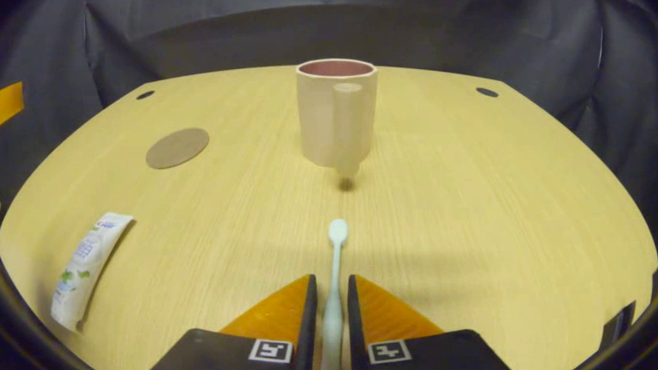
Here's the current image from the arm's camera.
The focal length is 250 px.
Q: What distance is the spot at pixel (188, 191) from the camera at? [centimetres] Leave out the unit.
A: 23.6
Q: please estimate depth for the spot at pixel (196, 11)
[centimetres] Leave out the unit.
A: 43.3
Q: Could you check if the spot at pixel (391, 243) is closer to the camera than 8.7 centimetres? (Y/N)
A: N.
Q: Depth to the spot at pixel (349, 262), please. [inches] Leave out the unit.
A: 6.9
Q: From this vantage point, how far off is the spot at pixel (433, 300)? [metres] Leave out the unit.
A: 0.147
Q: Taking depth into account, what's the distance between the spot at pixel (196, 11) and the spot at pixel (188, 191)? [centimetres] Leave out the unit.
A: 60.4
